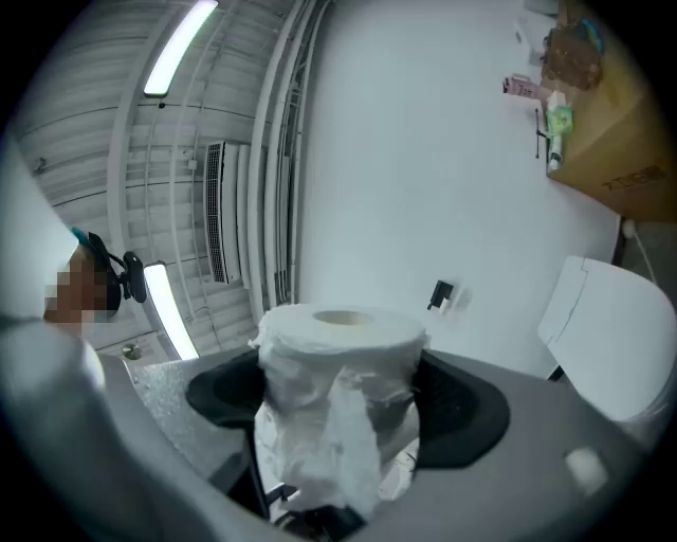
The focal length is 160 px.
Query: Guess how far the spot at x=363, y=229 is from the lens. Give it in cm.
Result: It's roughly 128.8 centimetres from the lens.
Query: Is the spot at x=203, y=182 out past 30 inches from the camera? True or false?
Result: true
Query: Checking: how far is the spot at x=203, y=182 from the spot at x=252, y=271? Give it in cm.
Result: 100.6 centimetres or so.
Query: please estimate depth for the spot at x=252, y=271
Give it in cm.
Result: 158.8 centimetres.
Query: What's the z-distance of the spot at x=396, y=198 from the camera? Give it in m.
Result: 1.057 metres or so.
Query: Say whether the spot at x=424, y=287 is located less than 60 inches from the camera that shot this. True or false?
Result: true
